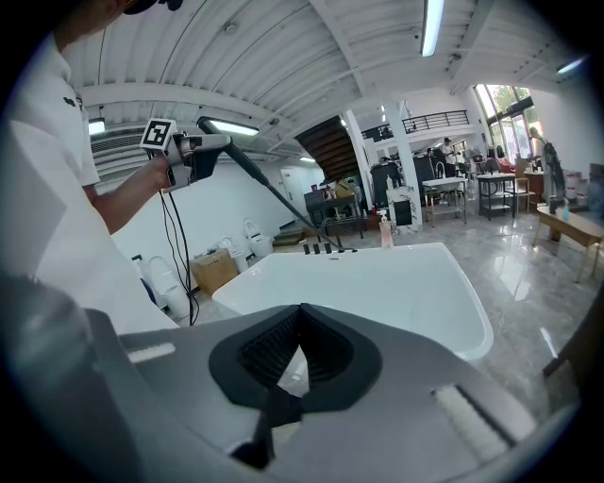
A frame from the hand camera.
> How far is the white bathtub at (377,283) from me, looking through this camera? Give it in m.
Estimated at 0.89 metres.
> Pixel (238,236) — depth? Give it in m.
Roughly 3.27 metres from the viewpoint.
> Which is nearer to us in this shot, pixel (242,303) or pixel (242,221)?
Pretty sure it's pixel (242,303).
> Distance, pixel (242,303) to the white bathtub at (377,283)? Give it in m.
The distance is about 1.04 metres.
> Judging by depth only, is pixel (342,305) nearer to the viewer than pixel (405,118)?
yep
